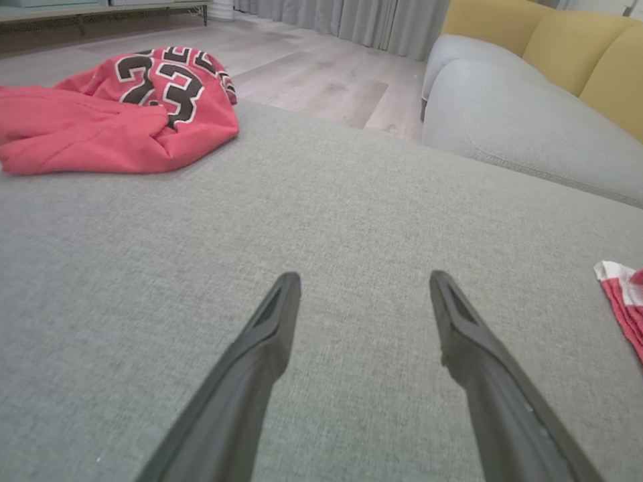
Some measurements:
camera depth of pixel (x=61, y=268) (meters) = 0.191
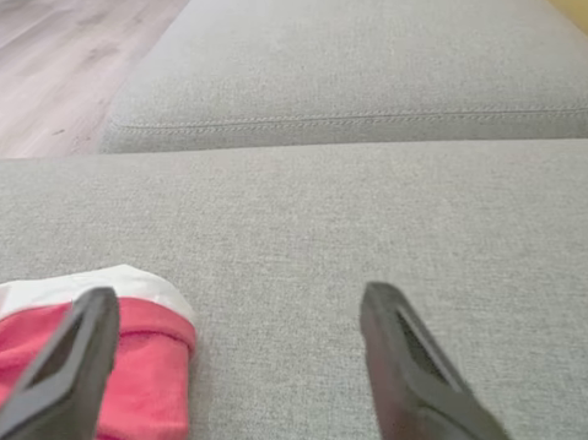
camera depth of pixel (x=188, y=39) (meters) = 0.761
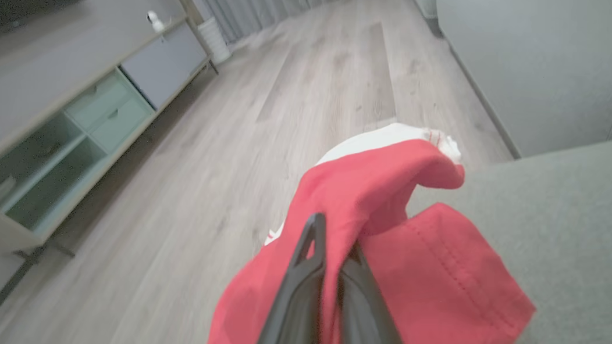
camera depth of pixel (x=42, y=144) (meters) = 1.523
